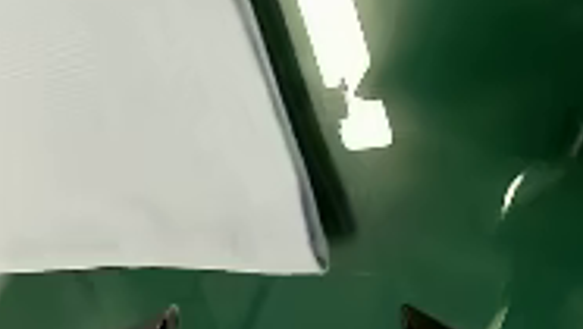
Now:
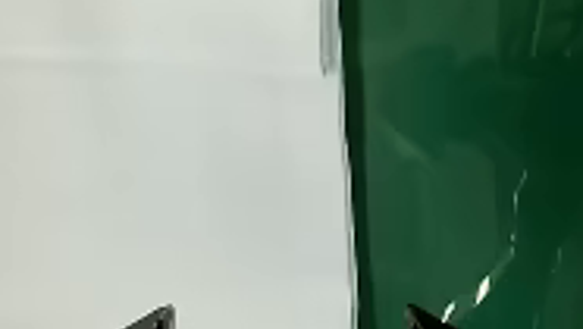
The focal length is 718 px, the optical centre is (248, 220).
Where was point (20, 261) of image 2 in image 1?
out of view
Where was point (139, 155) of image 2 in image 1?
[4, 26]
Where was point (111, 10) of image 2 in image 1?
out of view
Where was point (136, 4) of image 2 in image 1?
out of view
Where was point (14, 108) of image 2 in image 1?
out of view
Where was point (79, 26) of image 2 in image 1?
out of view
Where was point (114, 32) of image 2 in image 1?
out of view
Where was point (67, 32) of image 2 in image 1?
out of view
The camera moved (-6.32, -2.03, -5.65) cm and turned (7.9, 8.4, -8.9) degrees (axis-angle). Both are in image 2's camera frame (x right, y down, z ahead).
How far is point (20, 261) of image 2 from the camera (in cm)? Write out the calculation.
Match in image 1: out of view, so can't triangulate
Depth: about 33.0 cm
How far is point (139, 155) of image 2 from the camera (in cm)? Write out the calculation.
Match in image 1: (4, 26)
Lens distortion: small
Corrected for the turn = (4, 26) rotated by (-7.9, -8.4, 8.9) degrees = (-83, 76)
Disparity in x = -83 - 139 = -222 px
Pixels from centre = -83 - 248 = -331 px
Depth = (focal length * move right - pixels from centre * move ahead) / disparity = (718 * (-6.32) - (-331) * (-5.65)) / (-222) = (-4537.76 - 1870.15) / (-222) = -6407.91 / (-222) = 28.9 cm
